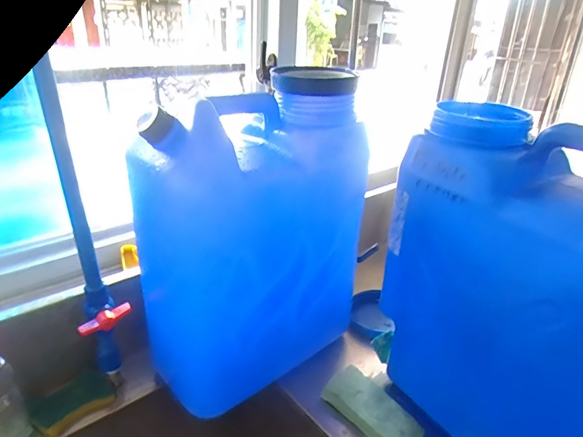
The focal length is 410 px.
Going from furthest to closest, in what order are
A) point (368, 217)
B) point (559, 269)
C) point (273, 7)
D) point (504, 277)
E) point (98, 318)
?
point (368, 217), point (273, 7), point (98, 318), point (504, 277), point (559, 269)

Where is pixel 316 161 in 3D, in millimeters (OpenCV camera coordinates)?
(32, -75, 537)

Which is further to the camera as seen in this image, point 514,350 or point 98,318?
point 98,318

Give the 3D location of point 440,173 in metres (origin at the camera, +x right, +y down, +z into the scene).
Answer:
(0.167, -0.051, 0.461)

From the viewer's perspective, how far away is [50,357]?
0.570m

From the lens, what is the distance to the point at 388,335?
0.658 m

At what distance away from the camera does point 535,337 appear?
0.427 m

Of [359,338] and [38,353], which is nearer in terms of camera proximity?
[38,353]

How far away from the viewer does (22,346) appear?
0.542 metres

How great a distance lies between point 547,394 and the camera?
44.0cm

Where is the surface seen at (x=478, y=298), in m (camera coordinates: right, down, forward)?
(0.206, 0.088, 0.451)

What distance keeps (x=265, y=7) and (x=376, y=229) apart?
583mm

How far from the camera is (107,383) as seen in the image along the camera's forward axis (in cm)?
61.3

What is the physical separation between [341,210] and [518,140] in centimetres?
26.1

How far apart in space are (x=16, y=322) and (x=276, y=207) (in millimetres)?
368

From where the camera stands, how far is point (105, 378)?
61.0 centimetres

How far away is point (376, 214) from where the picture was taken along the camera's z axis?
3.335 feet

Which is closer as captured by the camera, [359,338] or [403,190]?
[403,190]

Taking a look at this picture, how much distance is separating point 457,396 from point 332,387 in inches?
7.19

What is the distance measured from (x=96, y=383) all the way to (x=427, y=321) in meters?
0.481

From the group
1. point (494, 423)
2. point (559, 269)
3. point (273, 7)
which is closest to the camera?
point (559, 269)

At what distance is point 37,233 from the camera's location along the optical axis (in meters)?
0.744

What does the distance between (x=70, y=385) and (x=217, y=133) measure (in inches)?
17.12
